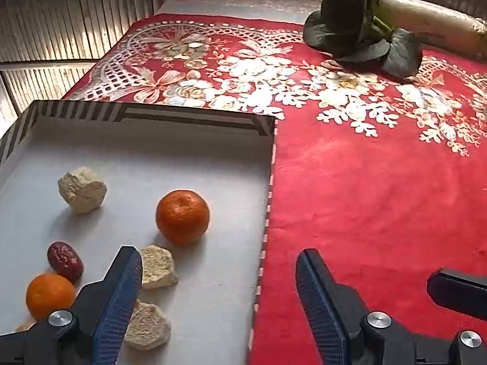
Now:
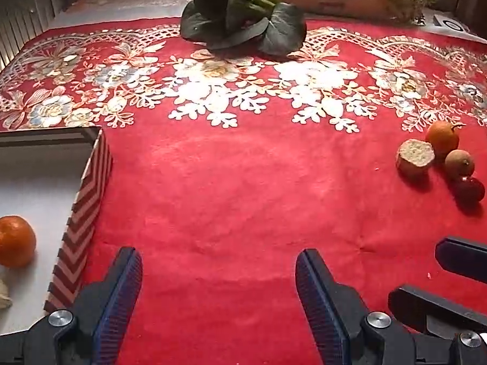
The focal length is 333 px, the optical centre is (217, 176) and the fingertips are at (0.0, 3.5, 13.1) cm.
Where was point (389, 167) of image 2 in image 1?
out of view
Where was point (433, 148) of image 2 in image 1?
out of view
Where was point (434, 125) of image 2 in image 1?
out of view
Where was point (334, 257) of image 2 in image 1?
[460, 258]
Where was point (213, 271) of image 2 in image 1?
[376, 260]
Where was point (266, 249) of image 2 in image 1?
[414, 245]
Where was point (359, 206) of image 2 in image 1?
[476, 218]
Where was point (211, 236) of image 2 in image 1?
[372, 230]
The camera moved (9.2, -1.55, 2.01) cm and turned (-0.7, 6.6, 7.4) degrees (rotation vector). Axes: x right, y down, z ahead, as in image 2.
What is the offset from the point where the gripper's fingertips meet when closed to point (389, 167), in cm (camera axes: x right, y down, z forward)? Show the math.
Match in image 1: out of view, so can't triangulate
Depth ≈ 24.3 cm
Right of the camera ≈ 13.8 cm
Down from the camera ≈ -0.7 cm
From the fingertips = (right, down, depth) − fingertips = (13.8, -0.7, 24.3) − (0.0, 3.5, 13.1) = (13.8, -4.2, 11.2) cm
Between the fingers? no
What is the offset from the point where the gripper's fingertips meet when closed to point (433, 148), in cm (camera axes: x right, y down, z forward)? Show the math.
Match in image 1: out of view, so can't triangulate
Depth ≈ 24.2 cm
Right of the camera ≈ 18.6 cm
Down from the camera ≈ -2.4 cm
From the fingertips = (right, down, depth) − fingertips = (18.6, -2.4, 24.2) − (0.0, 3.5, 13.1) = (18.6, -5.9, 11.1) cm
Between the fingers? no
